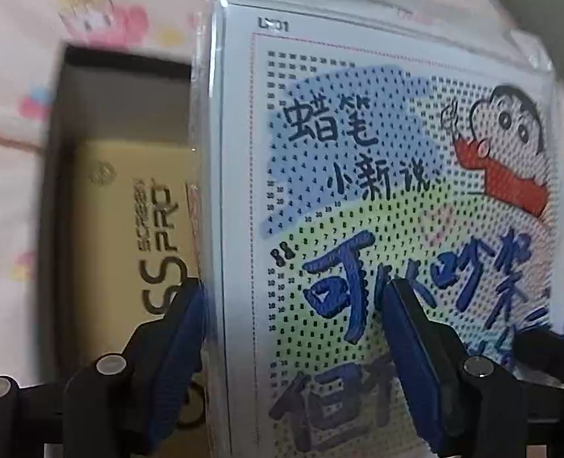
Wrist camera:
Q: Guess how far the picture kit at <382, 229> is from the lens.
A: 12 centimetres
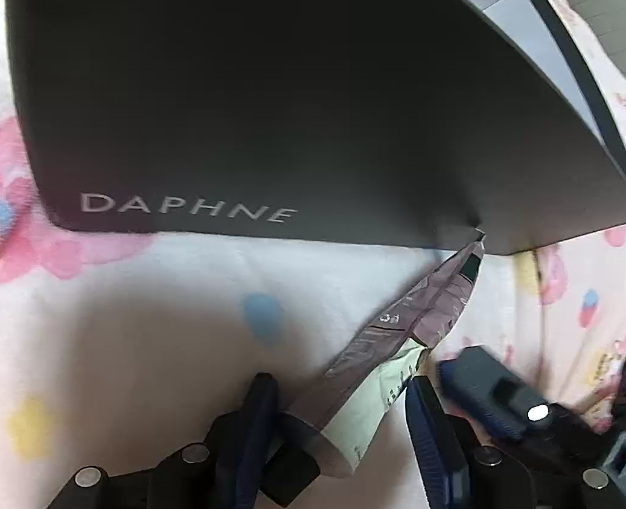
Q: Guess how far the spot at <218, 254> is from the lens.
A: 13 centimetres
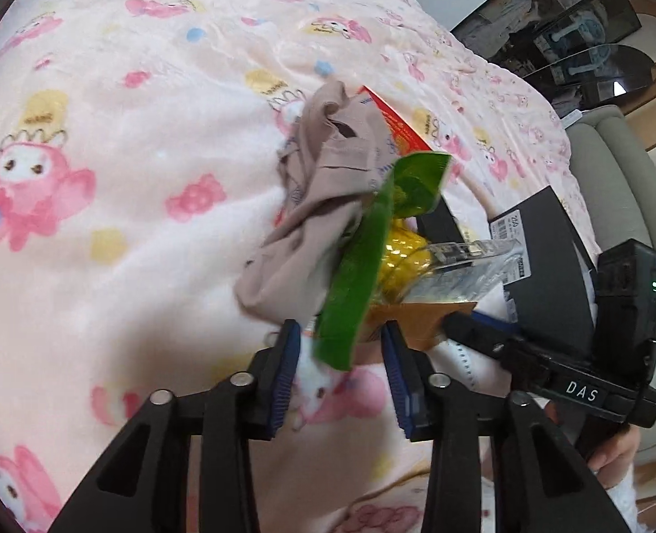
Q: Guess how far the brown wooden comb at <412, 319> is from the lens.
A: 14 centimetres
